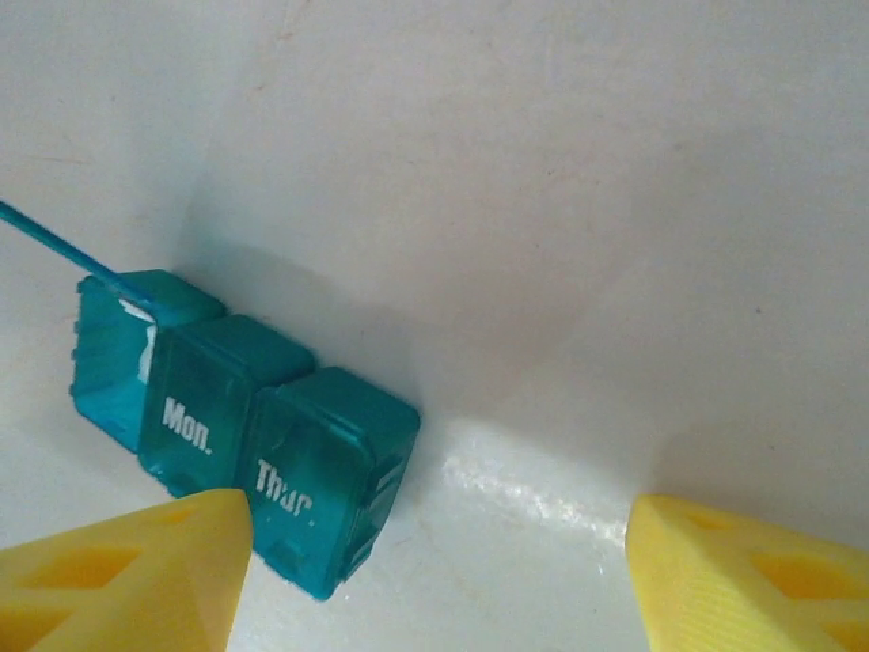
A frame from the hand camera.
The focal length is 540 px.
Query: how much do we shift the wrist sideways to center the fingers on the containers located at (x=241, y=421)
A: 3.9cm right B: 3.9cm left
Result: B: 3.9cm left
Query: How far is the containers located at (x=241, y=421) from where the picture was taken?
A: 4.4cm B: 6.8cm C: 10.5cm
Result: C: 10.5cm
